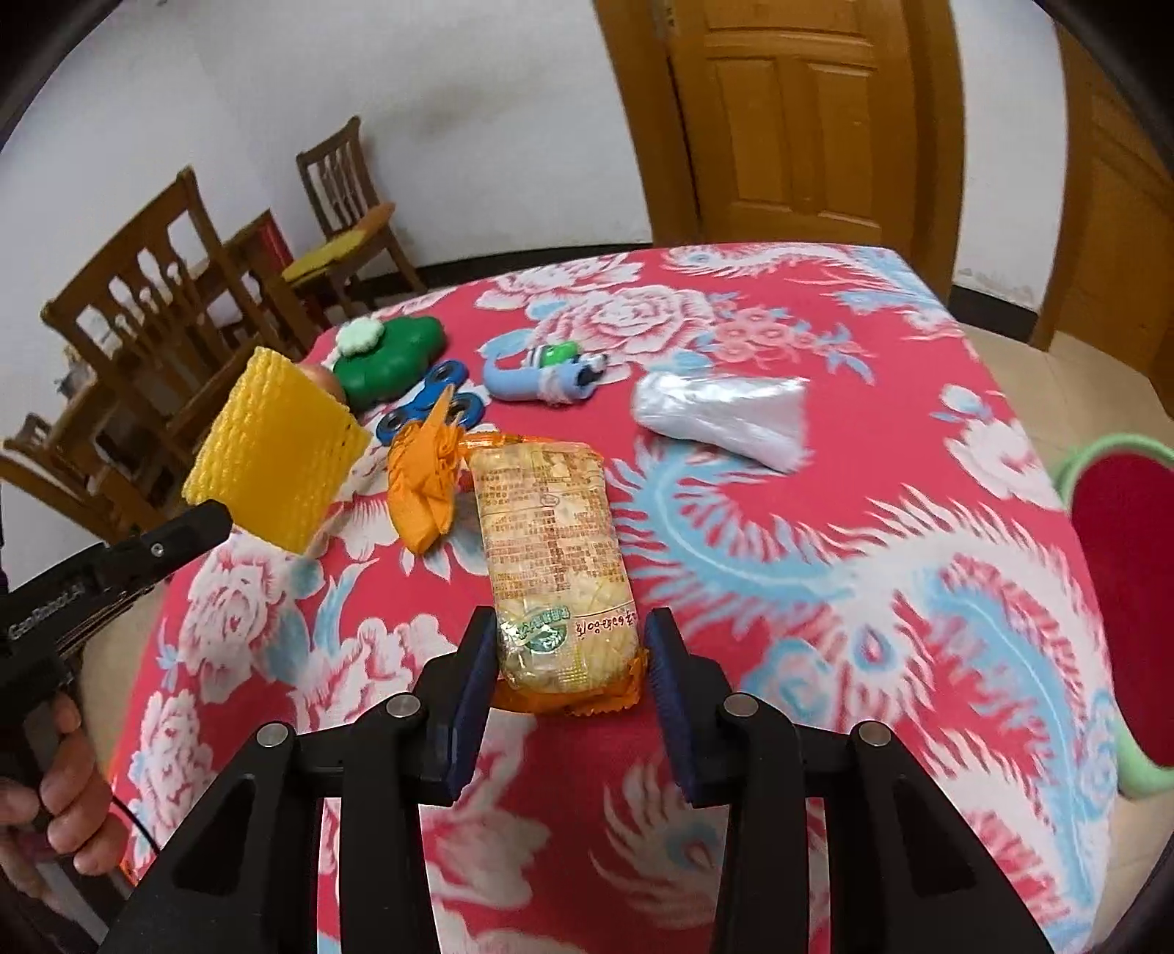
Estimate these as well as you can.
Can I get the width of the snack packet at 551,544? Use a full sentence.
The real-world width of the snack packet at 551,544 is close to 0.038m.
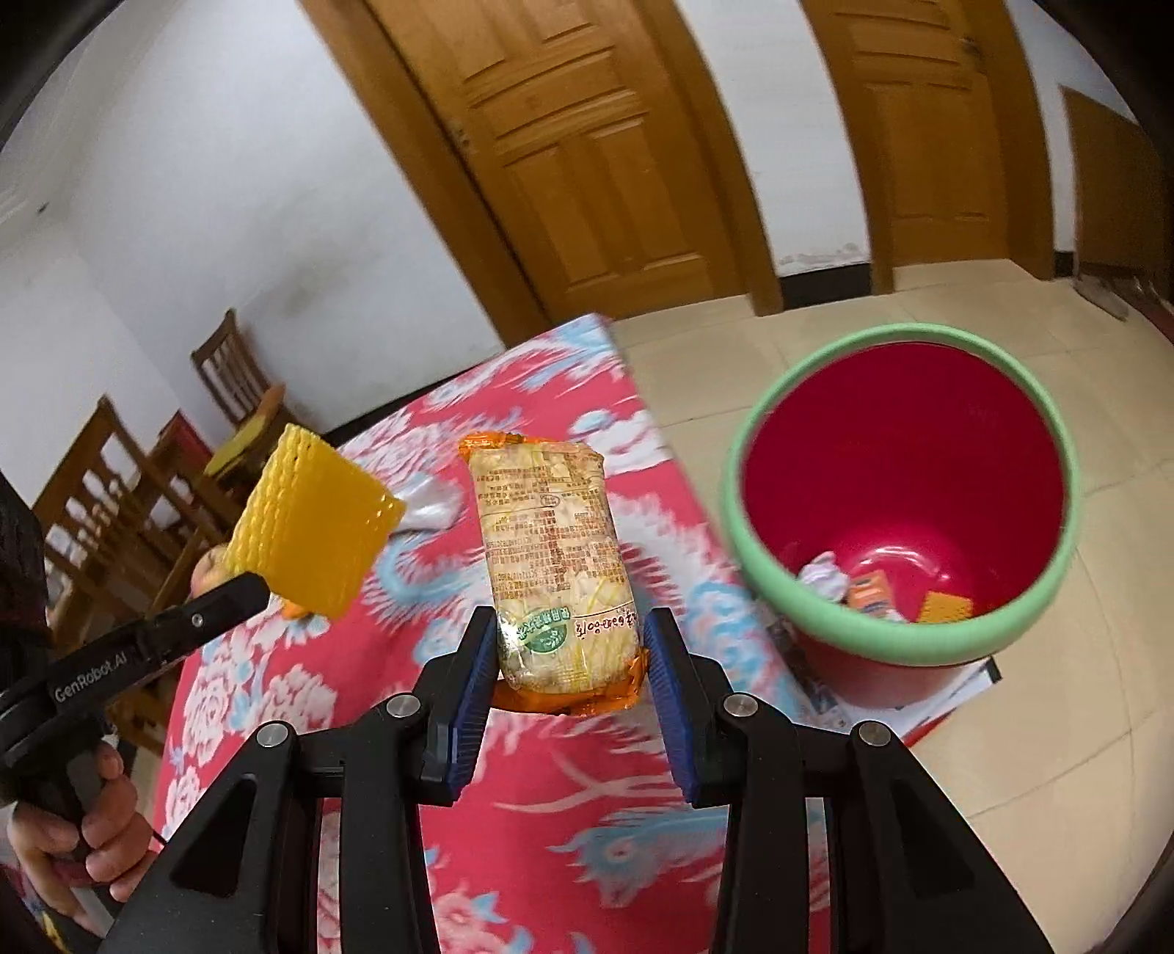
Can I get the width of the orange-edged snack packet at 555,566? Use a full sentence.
The real-world width of the orange-edged snack packet at 555,566 is close to 0.038m.
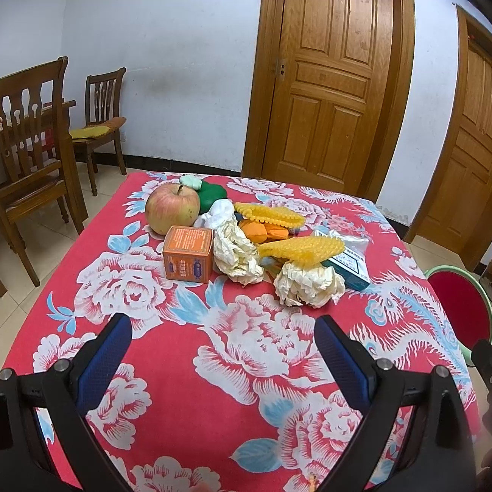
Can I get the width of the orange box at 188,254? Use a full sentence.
The real-world width of the orange box at 188,254 is close to 0.051m.
